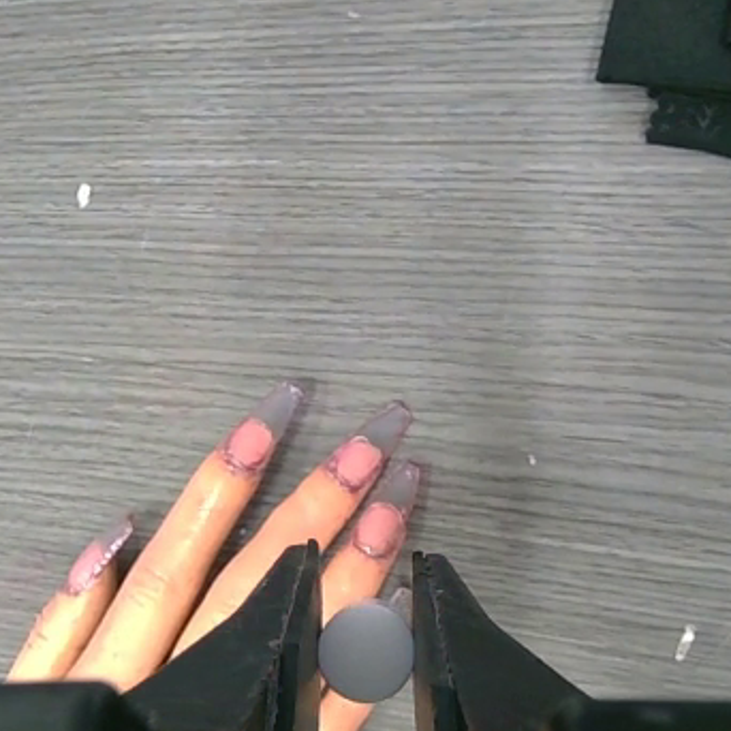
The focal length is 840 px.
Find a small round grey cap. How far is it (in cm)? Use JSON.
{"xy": [366, 652], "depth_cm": 11.9}
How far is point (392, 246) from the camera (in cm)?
19.7
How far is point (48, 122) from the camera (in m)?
0.22
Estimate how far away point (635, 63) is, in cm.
17.0
